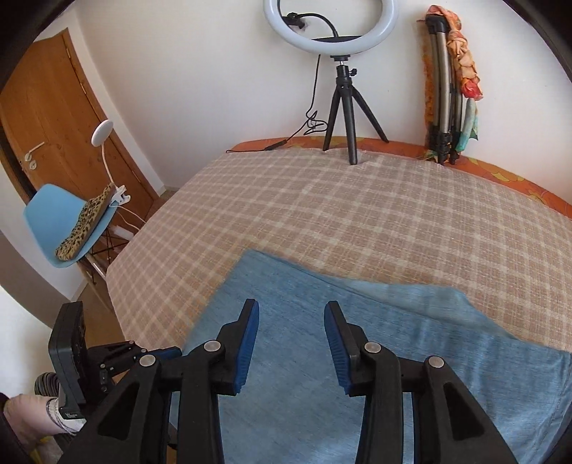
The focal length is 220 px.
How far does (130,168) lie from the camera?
133.6 cm

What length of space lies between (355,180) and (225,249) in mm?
250

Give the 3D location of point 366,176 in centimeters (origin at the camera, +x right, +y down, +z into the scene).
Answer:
(13.9, -12.6, 36.2)

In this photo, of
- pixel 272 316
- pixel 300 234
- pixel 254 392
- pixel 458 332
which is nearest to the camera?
pixel 458 332

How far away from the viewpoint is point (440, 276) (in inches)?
8.36

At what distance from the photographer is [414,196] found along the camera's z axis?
0.301m

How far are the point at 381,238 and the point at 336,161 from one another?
0.219 m

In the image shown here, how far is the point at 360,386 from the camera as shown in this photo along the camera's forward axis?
2.47 inches

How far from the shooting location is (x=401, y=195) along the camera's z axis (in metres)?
0.309

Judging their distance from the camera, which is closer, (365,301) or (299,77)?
(365,301)

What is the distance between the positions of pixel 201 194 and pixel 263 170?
0.171 m

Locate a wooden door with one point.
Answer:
[53, 117]

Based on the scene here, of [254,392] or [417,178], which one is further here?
[417,178]

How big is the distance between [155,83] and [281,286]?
3.544 feet

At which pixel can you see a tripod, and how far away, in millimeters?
(340, 89), 334 millimeters

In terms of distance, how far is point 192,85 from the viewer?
596 millimetres

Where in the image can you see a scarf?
(461, 52)

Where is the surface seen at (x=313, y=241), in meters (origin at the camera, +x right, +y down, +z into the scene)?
(0.034, -0.008, 0.303)

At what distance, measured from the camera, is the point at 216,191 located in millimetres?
501

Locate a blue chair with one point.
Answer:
(67,221)

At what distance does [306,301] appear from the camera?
9.35 inches
